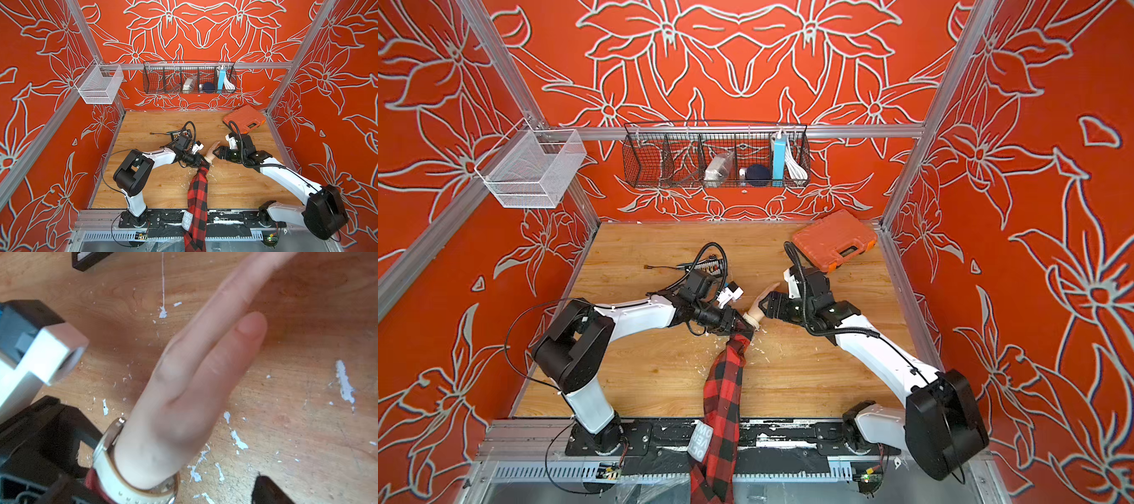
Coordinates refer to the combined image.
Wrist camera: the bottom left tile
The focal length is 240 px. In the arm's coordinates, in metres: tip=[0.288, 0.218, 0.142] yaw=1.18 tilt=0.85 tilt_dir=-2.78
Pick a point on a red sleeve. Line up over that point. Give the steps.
Red sleeve: at (93, 483)
Spot straight below the gripper: (261, 437)
Gap right in the image: about -0.066 m
Gap up in the image: about -0.016 m
Image right, in the arm's axes = (cos(yaw), sin(yaw)) = (cos(1.18), sin(1.18)) = (0.381, 0.925)
Image up, in the arm's axes = (-sin(yaw), cos(yaw)) = (-0.925, 0.381)
Move = gap right * image right + gap up * image up = -0.066 * (0.381, 0.925) + (-0.016) * (-0.925, 0.381) = (-0.010, -0.067) m
Goal = tip + move = (0.288, 0.218) + (-0.010, -0.067) = (0.278, 0.151) m
Length of the move = sqrt((-0.010)^2 + (-0.067)^2) = 0.068 m
Lined up before moving (within 0.02 m)? 0.068 >= 0.02, so no
